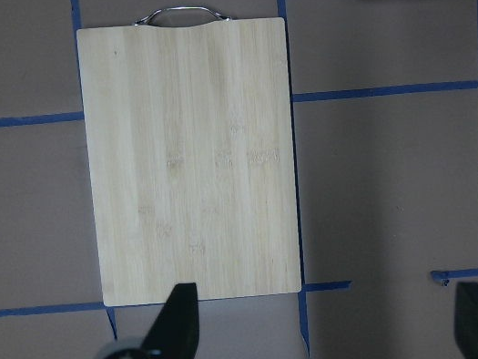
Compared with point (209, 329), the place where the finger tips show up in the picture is higher.
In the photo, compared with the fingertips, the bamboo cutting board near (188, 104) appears higher.
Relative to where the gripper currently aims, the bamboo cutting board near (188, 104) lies 134 mm left and 66 mm up.
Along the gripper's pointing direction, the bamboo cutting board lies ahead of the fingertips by 348 mm.
